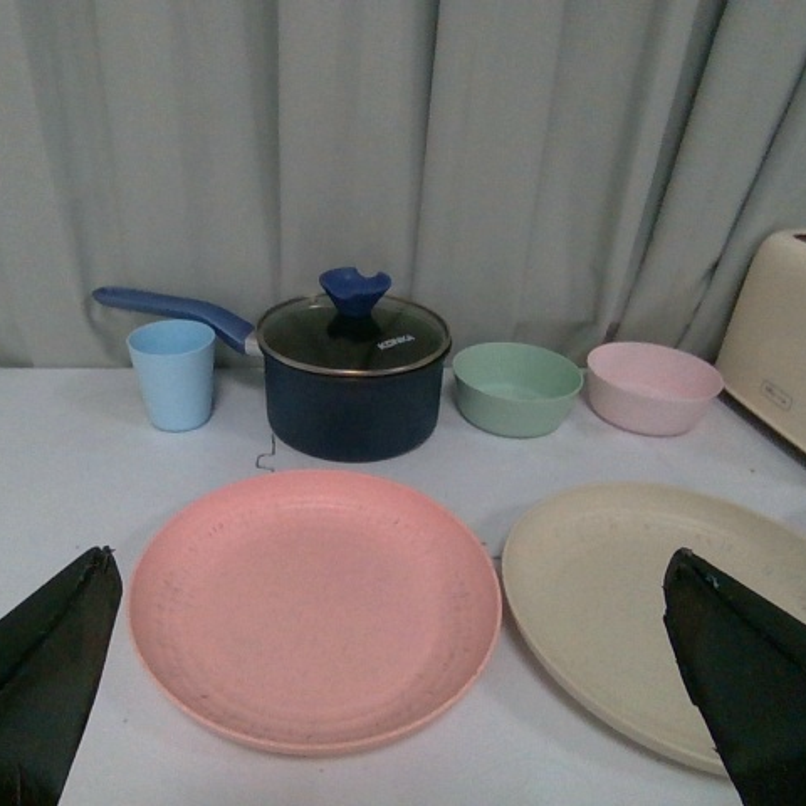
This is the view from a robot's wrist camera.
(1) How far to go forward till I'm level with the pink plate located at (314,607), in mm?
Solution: About 236 mm.
